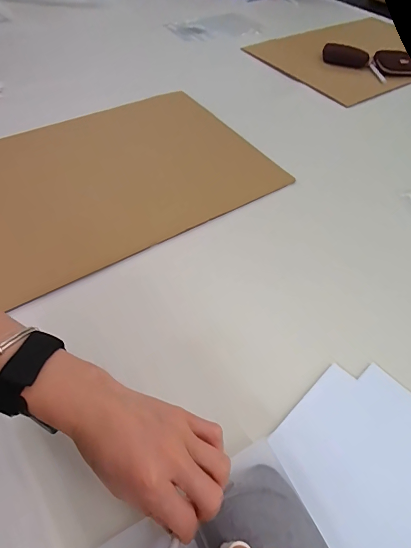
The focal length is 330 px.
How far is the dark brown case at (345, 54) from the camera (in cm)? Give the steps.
Opposite edges: (322, 52), (369, 60)
Real size ~ 12.2 cm
Apparent size = sqrt((369 - 322)**2 + (60 - 52)**2) = 48 px
Distance from the camera = focal length * real size / apparent size = 330 * 12.2 / 48 = 83.9 cm
